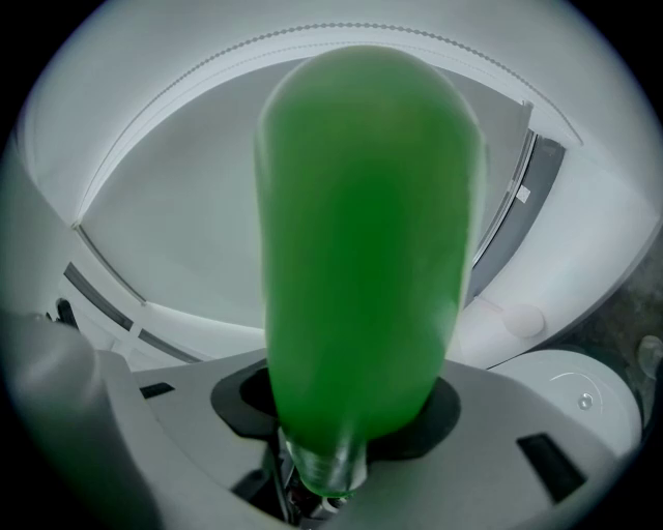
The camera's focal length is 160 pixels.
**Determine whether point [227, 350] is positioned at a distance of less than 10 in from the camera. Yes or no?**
No

